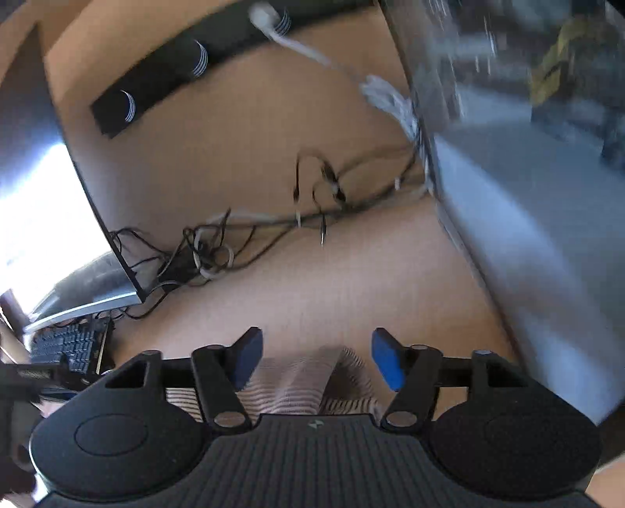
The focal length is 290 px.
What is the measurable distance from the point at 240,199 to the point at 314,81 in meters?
0.209

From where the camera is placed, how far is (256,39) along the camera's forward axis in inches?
11.31

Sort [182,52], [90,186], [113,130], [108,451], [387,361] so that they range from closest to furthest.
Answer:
[108,451]
[387,361]
[182,52]
[113,130]
[90,186]

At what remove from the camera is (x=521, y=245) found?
0.157m

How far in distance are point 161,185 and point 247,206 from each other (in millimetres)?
159

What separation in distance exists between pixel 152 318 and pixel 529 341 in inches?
19.67

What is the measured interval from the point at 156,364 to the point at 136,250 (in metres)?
0.561

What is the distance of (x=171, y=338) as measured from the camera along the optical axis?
0.367m

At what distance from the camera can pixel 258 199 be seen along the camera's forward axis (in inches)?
16.92

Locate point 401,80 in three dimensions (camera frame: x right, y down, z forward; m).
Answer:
(0.112, -0.249, 0.318)

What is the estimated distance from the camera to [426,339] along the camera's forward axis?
241 millimetres

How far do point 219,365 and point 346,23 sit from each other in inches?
15.82

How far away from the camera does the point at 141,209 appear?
0.460 meters

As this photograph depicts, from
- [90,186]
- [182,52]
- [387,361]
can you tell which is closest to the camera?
[387,361]

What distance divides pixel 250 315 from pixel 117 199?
367 mm

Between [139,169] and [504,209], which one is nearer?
[504,209]

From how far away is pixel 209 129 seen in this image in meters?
0.372

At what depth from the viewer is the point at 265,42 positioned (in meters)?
0.293

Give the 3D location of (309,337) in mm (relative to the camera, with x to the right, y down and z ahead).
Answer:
(-9, 70, 293)

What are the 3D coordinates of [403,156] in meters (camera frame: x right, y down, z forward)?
(0.121, -0.158, 0.380)

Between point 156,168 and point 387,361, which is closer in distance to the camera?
point 387,361

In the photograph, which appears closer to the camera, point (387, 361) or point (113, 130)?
point (387, 361)

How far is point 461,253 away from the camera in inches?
12.02
